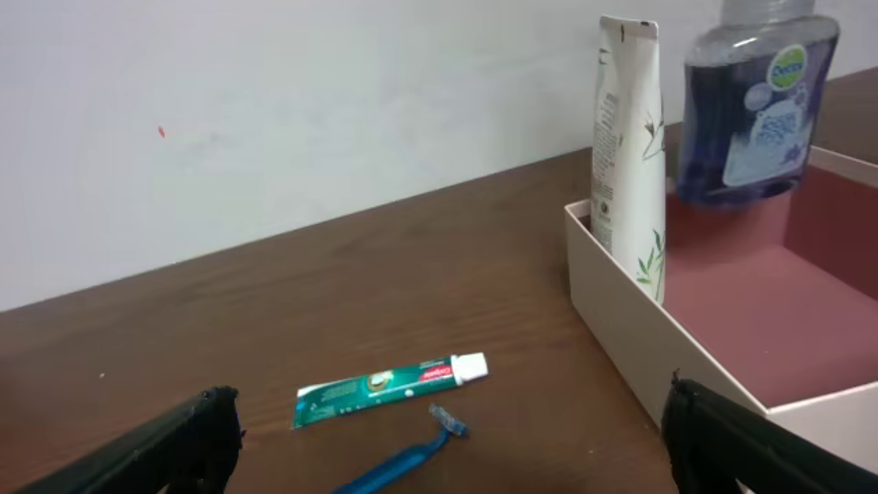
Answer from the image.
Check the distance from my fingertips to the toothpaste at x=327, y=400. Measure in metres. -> 0.255
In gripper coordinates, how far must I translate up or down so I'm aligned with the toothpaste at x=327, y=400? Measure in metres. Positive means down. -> 0.170
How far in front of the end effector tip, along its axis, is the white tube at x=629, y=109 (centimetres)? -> 17.1
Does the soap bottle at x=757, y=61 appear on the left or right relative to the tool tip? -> right
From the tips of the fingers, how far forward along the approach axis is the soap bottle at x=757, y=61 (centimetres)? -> 17.7
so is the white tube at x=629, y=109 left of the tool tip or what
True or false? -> false
